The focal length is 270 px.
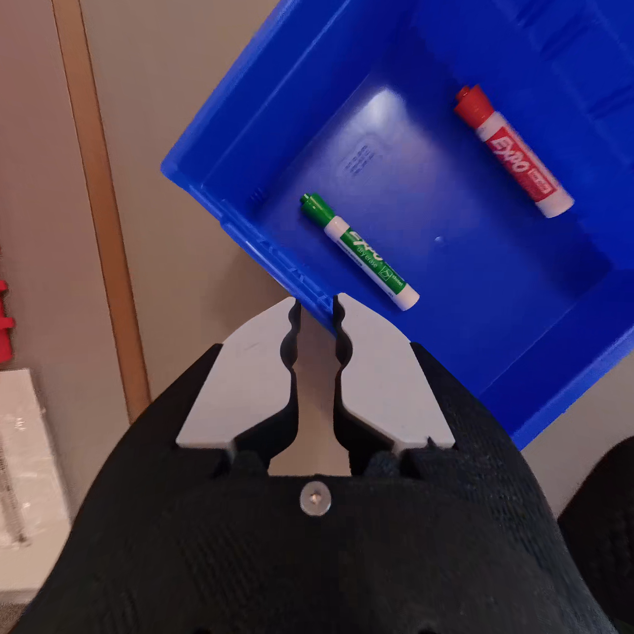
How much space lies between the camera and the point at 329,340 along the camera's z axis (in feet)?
0.83

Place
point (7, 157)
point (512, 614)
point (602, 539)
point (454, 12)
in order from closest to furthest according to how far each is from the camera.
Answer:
1. point (512, 614)
2. point (454, 12)
3. point (7, 157)
4. point (602, 539)

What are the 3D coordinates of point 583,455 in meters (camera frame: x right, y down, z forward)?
(0.257, 0.134, 0.256)

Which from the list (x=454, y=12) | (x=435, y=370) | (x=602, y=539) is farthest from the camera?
(x=602, y=539)

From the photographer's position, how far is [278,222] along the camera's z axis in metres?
0.22

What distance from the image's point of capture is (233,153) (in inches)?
5.96

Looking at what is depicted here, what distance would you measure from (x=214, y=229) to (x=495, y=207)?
243 millimetres

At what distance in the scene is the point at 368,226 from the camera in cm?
22.2

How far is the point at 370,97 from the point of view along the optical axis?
20.5cm

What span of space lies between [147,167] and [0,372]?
0.22m

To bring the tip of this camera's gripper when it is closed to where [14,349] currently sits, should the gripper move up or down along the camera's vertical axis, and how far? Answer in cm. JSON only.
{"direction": "down", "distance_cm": 3.7}

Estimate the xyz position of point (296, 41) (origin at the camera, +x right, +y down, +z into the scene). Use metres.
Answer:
(-0.010, -0.135, 0.131)

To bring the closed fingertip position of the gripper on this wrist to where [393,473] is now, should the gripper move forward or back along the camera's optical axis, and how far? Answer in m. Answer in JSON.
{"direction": "back", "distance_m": 0.087}

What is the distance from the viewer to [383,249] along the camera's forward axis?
225mm

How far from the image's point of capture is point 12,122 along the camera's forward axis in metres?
0.21

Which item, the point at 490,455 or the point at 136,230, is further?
the point at 136,230

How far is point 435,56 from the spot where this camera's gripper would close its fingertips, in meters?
0.21

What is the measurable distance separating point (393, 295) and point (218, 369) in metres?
0.17

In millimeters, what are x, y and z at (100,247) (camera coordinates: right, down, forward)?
(-184, -59, 226)

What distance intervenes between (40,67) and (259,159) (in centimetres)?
20.2

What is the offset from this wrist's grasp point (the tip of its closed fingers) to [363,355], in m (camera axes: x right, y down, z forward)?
(0.016, 0.022, -0.055)

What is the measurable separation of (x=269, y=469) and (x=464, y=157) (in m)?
0.33

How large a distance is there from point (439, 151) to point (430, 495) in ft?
0.80

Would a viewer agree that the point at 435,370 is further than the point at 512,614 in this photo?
Yes

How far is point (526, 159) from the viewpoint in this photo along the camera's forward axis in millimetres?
194

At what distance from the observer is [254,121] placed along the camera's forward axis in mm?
146

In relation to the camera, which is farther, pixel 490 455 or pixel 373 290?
pixel 373 290
